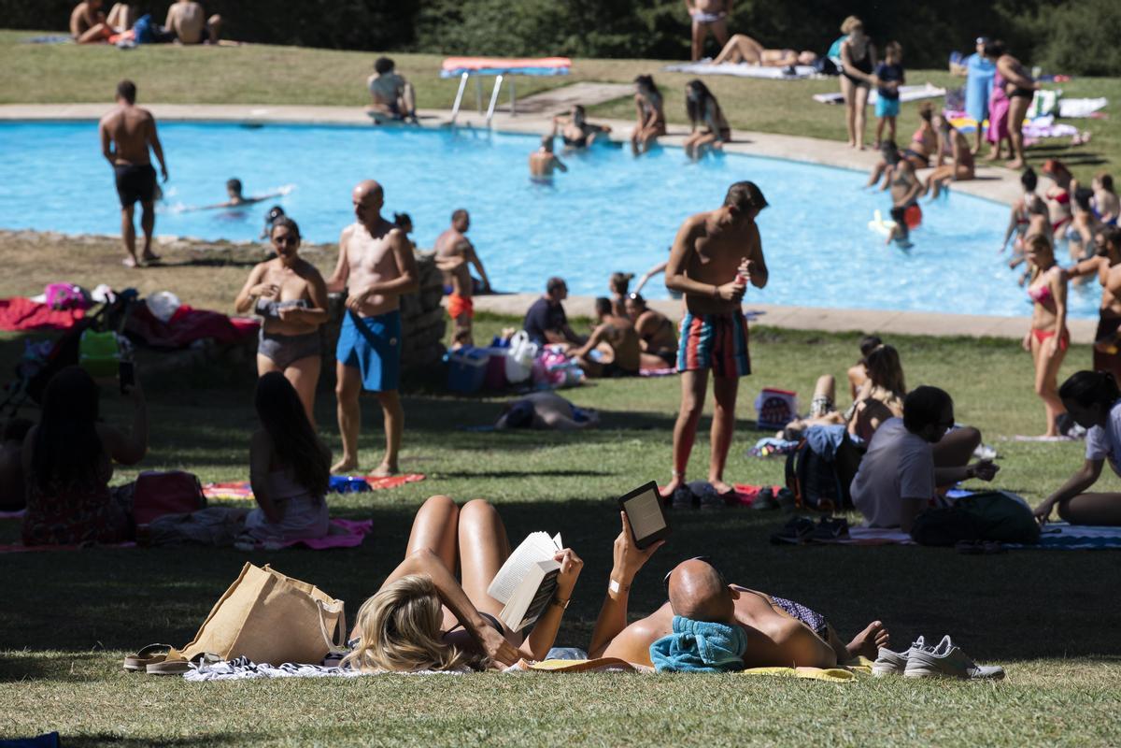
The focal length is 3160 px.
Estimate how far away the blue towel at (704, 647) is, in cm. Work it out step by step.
Opposite edges: (651, 643), (747, 646)
True span across the line of sight ≈ 32.3 cm
Span in pixels = √((747 − 651)² + (646 − 643)²) = 96 px
Distance from the camera = focal length × true span / span in pixels = 3160 × 32.3 / 96 = 1063.2 cm
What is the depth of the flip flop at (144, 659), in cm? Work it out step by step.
Opposite edges: (124, 669), (170, 645)
True span across the line of sight ≈ 18.1 cm
Span in pixels = √((170 − 124)² + (669 − 645)²) = 52 px
Distance from the camera = focal length × true span / span in pixels = 3160 × 18.1 / 52 = 1099.9 cm
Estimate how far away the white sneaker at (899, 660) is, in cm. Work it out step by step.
Opposite edges: (873, 663), (928, 647)
True span across the line of sight ≈ 19.5 cm
Span in pixels = √((928 − 873)² + (663 − 647)²) = 57 px
Distance from the camera = focal length × true span / span in pixels = 3160 × 19.5 / 57 = 1081.1 cm
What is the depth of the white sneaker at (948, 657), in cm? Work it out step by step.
Opposite edges: (904, 668), (1005, 673)
True span across the line of sight ≈ 33.5 cm
Span in pixels = √((1005 − 904)² + (673 − 668)²) = 101 px
Distance from the camera = focal length × true span / span in pixels = 3160 × 33.5 / 101 = 1048.1 cm
